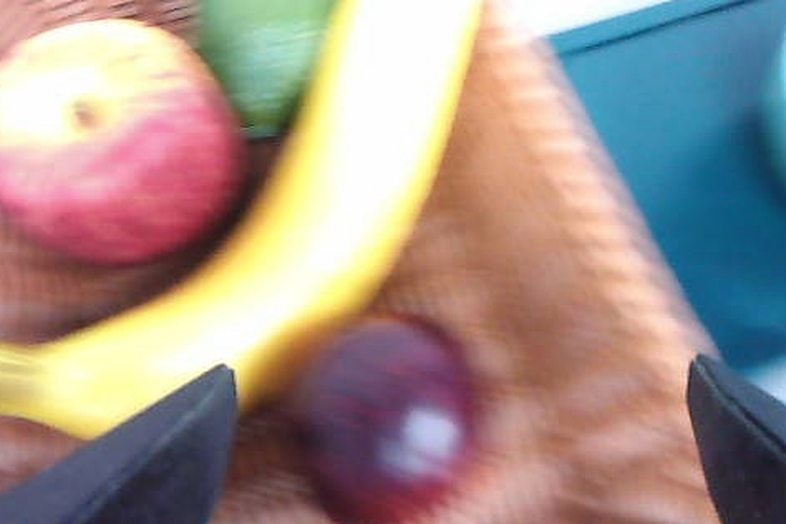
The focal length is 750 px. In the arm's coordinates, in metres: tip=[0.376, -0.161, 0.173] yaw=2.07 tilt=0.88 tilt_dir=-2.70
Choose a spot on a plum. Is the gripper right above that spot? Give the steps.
Plum: at (388, 420)
Where the gripper would land: (446, 475)
Offset right in the picture ~ -0.015 m
Offset up in the picture ~ 0.012 m
Picture right, in the arm's axes = (cos(yaw), sin(yaw)) = (cos(2.07), sin(2.07)) = (-0.479, 0.878)
Picture up, in the arm's axes = (-sin(yaw), cos(yaw)) = (-0.878, -0.479)
Move = offset right * picture right + offset up * picture up = -0.015 * (-0.479, 0.878) + 0.012 * (-0.878, -0.479) = (-0.003, -0.019) m
Target = tip + move = (0.376, -0.161) + (-0.003, -0.019) = (0.373, -0.180) m
Length of the move = sqrt((-0.003)**2 + (-0.019)**2) = 0.019 m
Lined up (within 0.02 m)? 0.019 < 0.02, so yes
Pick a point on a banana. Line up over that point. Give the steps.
Banana: at (322, 201)
Where the gripper would land: (446, 475)
Offset right in the picture ~ -0.039 m
Offset up in the picture ~ 0.079 m
Picture right, in the arm's axes = (cos(yaw), sin(yaw)) = (cos(2.07), sin(2.07)) = (-0.479, 0.878)
Picture up, in the arm's axes = (-sin(yaw), cos(yaw)) = (-0.878, -0.479)
Move = offset right * picture right + offset up * picture up = -0.039 * (-0.479, 0.878) + 0.079 * (-0.878, -0.479) = (-0.051, -0.072) m
Target = tip + move = (0.376, -0.161) + (-0.051, -0.072) = (0.325, -0.233) m
Length of the move = sqrt((-0.051)**2 + (-0.072)**2) = 0.088 m
Already lined up (within 0.02 m)? 0.088 >= 0.02, so no
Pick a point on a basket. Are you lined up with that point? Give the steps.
Basket: at (586, 350)
Where the gripper would land: (446, 475)
Offset right in the picture ~ 0.044 m
Offset up in the picture ~ 0.041 m
Picture right, in the arm's axes = (cos(yaw), sin(yaw)) = (cos(2.07), sin(2.07)) = (-0.479, 0.878)
Picture up, in the arm's axes = (-sin(yaw), cos(yaw)) = (-0.878, -0.479)
Move = offset right * picture right + offset up * picture up = 0.044 * (-0.479, 0.878) + 0.041 * (-0.878, -0.479) = (-0.057, 0.019) m
Target = tip + move = (0.376, -0.161) + (-0.057, 0.019) = (0.319, -0.142) m
Length of the move = sqrt((-0.057)**2 + 0.019**2) = 0.060 m
Lined up (within 0.02 m)? 0.060 >= 0.02, so no
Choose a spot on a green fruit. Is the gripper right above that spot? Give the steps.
Green fruit: at (267, 15)
Where the gripper would land: (446, 475)
Offset right in the picture ~ -0.061 m
Offset up in the picture ~ 0.140 m
Picture right, in the arm's axes = (cos(yaw), sin(yaw)) = (cos(2.07), sin(2.07)) = (-0.479, 0.878)
Picture up, in the arm's axes = (-sin(yaw), cos(yaw)) = (-0.878, -0.479)
Move = offset right * picture right + offset up * picture up = -0.061 * (-0.479, 0.878) + 0.140 * (-0.878, -0.479) = (-0.094, -0.121) m
Target = tip + move = (0.376, -0.161) + (-0.094, -0.121) = (0.282, -0.282) m
Length of the move = sqrt((-0.094)**2 + (-0.121)**2) = 0.153 m
Lined up (within 0.02 m)? 0.153 >= 0.02, so no
